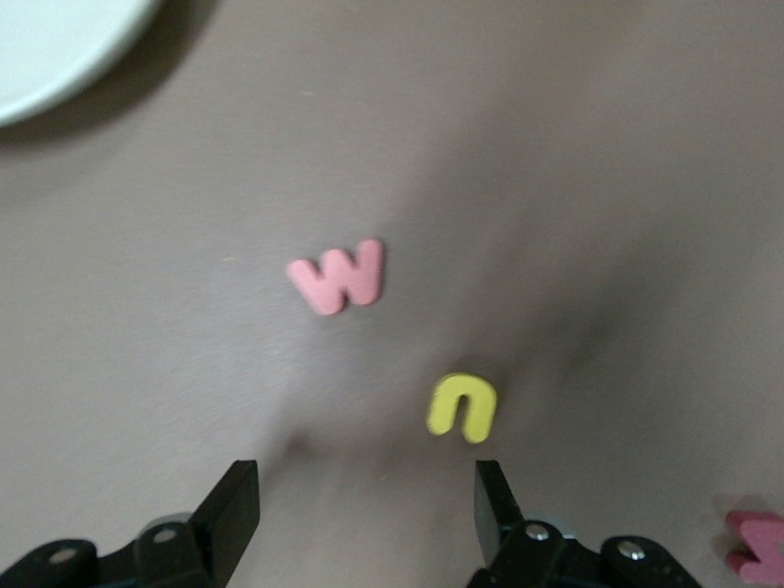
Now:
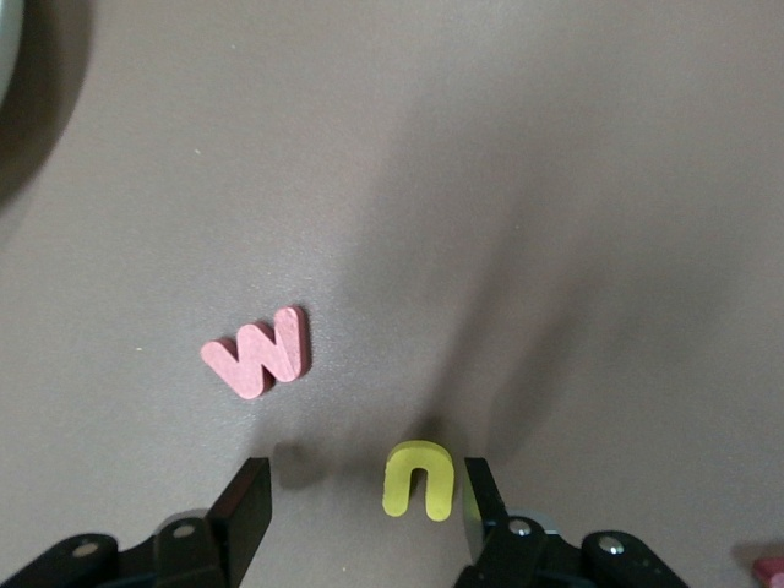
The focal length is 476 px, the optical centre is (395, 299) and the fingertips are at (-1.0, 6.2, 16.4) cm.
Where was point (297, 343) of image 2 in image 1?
[374, 272]
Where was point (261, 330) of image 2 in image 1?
[344, 256]
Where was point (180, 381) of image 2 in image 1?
[262, 293]
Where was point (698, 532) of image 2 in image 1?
[687, 482]
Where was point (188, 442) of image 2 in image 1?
[259, 349]
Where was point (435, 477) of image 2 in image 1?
[478, 404]
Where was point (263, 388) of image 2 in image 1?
[339, 308]
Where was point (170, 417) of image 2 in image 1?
[248, 324]
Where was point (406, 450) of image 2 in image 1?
[455, 378]
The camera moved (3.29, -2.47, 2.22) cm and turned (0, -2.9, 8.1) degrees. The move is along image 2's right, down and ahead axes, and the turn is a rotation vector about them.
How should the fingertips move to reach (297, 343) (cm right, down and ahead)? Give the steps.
Same point in image 1: (374, 272)
Lens distortion: small
With the camera's turn undone = (374, 272) rotated by (0, 2.9, -8.1) degrees = (394, 274)
Shift in x = 394 - 297 = 97 px
Pixels from centre = 394 - 395 = -1 px
Depth = (focal length * move right - pixels from centre * move ahead) / shift = (476 * 3.29 - (-1) * 2.22) / 97 = (1566.04 - (-2.22)) / 97 = 1568.26 / 97 = 16.2 cm
Right of the camera = (x - centre x) * depth / focal length = (297 - 395) * 16.2 / 476 = -3.3 cm
Down from the camera = (y - centre y) * depth / focal length = (343 - 299) * 16.2 / 476 = 1.5 cm
Offset = (right, down, depth) - fingertips = (-3.3, 1.5, 16.2) - (-1.0, 6.2, 16.4) = (-2.3, -4.7, -0.2) cm
Between the fingers? no
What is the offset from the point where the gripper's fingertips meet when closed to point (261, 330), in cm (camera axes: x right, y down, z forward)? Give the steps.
Same point in image 1: (344, 256)
Lens distortion: small
With the camera's turn undone = (344, 256) rotated by (0, 2.9, -8.1) degrees = (363, 262)
Shift in x = 363 - 261 = 102 px
Pixels from centre = 363 - 395 = -32 px
Depth = (focal length * move right - pixels from centre * move ahead) / shift = (476 * 3.29 - (-32) * 2.22) / 102 = (1566.04 - (-71.04)) / 102 = 1637.08 / 102 = 16.0 cm
Right of the camera = (x - centre x) * depth / focal length = (261 - 395) * 16.0 / 476 = -4.5 cm
Down from the camera = (y - centre y) * depth / focal length = (330 - 299) * 16.0 / 476 = 1.0 cm
Offset = (right, down, depth) - fingertips = (-4.5, 1.0, 16.0) - (-1.0, 6.2, 16.4) = (-3.5, -5.2, -0.4) cm
Between the fingers? no
